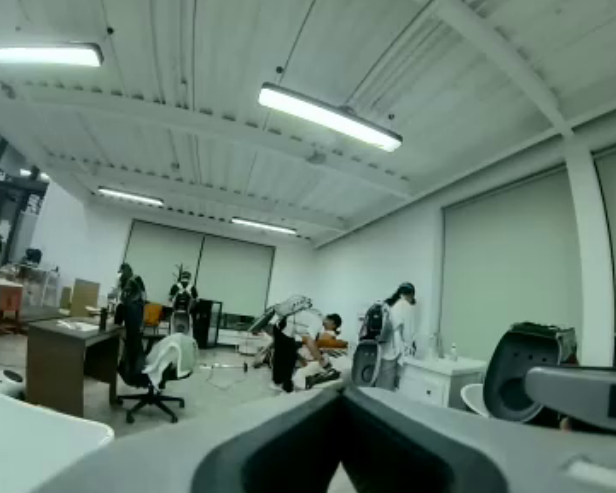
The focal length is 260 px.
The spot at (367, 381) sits 2.2m from the camera.
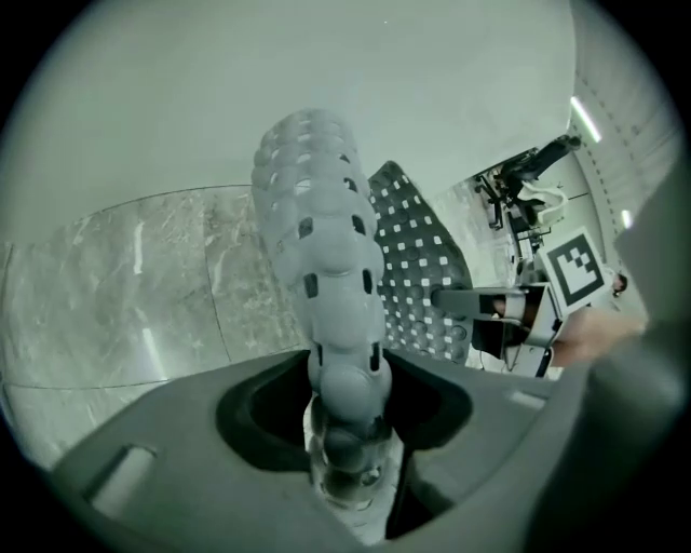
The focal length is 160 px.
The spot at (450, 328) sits 0.2m from the camera.
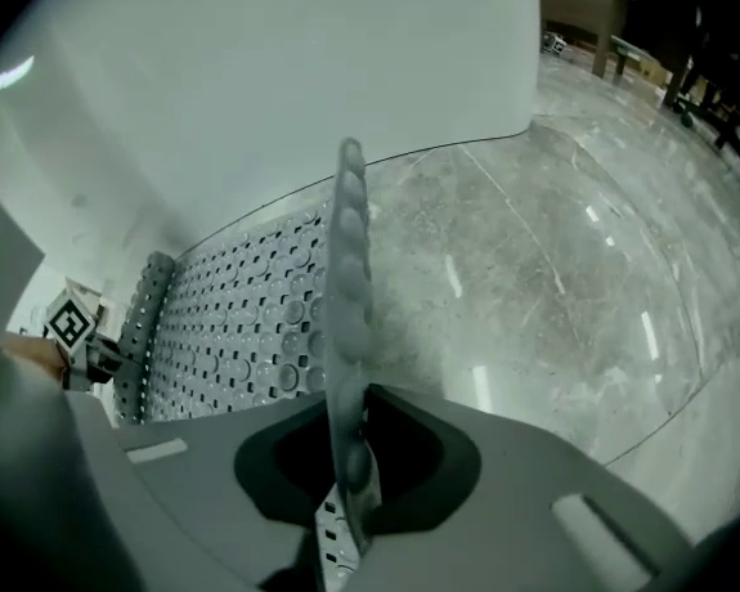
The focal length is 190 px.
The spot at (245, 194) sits 0.2m from the camera.
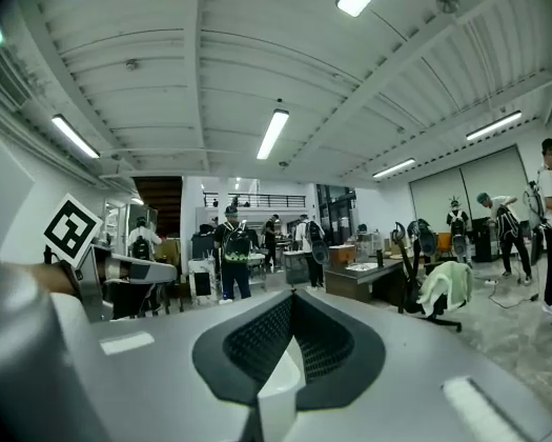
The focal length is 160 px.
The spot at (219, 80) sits 1.4m from the camera.
